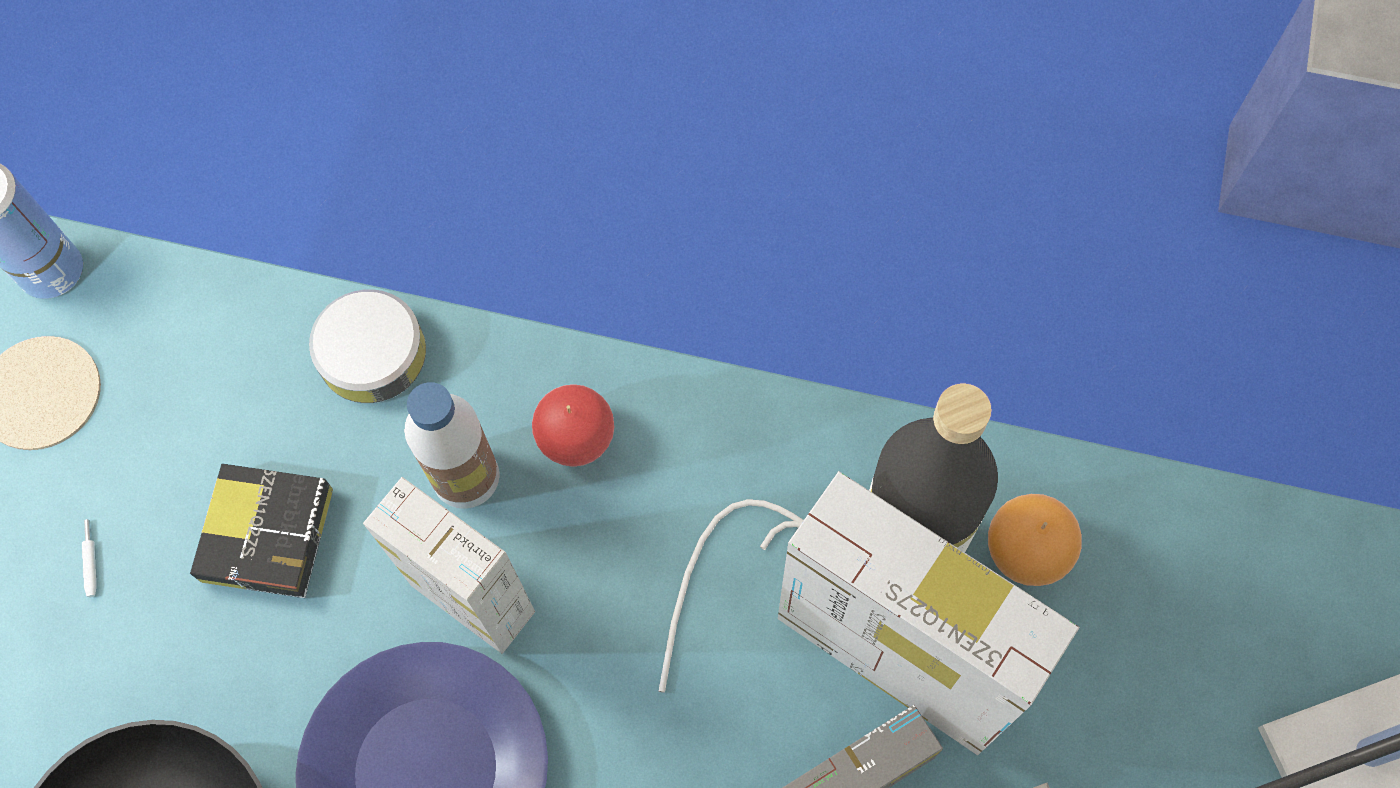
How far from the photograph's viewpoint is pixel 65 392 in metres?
1.181

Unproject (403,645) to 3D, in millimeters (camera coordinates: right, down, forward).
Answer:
(-213, 181, 1089)

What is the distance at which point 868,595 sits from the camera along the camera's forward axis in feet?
2.981

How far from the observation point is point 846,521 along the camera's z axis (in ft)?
3.035

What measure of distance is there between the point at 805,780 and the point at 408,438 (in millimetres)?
357

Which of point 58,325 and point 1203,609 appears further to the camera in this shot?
point 58,325

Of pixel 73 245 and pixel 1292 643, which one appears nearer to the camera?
pixel 1292 643

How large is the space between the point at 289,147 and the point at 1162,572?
148.7 centimetres

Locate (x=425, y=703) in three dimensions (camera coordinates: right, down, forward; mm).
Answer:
(-197, 222, 1088)

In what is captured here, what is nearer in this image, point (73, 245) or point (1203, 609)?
point (1203, 609)

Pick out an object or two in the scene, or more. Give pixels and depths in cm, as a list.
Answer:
- coaster (45, 392): 118.1 cm

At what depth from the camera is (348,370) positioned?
1.151 m

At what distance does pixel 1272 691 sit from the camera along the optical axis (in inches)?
42.75

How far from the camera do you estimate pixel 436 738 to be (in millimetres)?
1079

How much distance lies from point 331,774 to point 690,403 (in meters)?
0.378

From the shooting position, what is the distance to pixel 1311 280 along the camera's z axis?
207.2 cm

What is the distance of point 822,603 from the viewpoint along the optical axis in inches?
39.04

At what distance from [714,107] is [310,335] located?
44.58 inches
